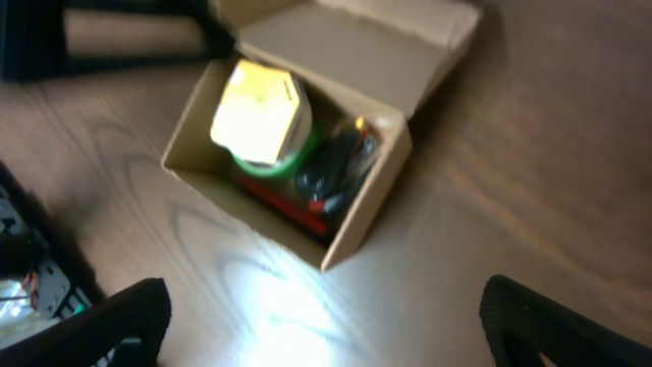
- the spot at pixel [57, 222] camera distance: 498 millimetres.
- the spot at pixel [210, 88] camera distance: 320 millimetres.
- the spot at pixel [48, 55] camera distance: 106 millimetres.
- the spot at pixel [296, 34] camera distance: 313 millimetres.
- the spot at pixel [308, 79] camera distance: 284 millimetres.
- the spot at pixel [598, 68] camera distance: 294 millimetres.
